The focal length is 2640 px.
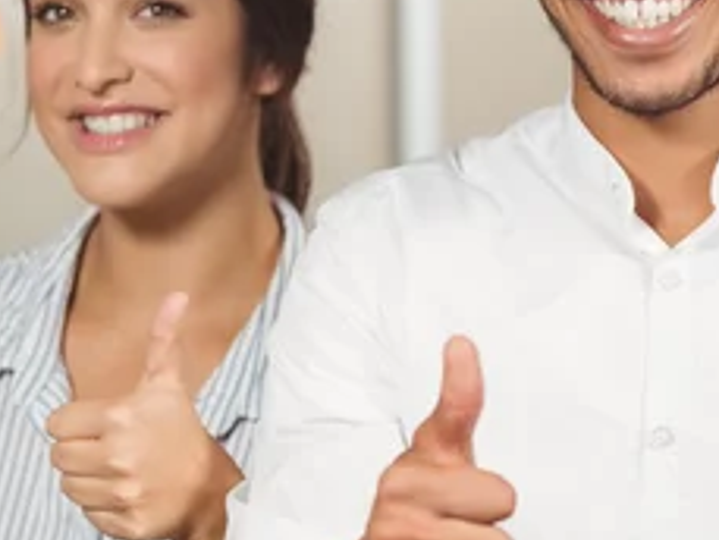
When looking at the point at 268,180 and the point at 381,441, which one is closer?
the point at 381,441

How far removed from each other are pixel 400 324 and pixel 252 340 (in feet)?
1.18

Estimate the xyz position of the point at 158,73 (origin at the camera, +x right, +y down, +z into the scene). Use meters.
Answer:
(-0.17, -0.17, 2.22)

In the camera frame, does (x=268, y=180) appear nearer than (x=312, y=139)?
Yes

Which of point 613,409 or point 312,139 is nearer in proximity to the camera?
point 613,409

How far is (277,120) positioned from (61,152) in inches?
9.4

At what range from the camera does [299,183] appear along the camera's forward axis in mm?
2434

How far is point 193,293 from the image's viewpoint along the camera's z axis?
228 cm

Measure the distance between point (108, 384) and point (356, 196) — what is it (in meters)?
0.42

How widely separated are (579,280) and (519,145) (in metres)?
0.14

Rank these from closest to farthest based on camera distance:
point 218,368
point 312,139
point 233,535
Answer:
point 233,535
point 218,368
point 312,139

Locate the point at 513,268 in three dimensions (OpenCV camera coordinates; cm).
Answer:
(11, 0, 191)

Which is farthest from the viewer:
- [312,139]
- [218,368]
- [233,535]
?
[312,139]

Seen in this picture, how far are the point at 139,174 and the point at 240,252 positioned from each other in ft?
0.43

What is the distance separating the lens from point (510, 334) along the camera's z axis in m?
1.89

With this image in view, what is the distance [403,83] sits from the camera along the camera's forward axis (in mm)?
4796

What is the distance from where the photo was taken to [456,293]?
75.0 inches

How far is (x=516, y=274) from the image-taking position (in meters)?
1.91

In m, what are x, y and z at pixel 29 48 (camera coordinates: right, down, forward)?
(-0.29, -0.19, 2.28)

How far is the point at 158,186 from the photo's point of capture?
222cm

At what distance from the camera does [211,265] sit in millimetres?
2288

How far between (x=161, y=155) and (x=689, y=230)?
1.70 ft

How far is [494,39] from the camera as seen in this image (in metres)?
4.82
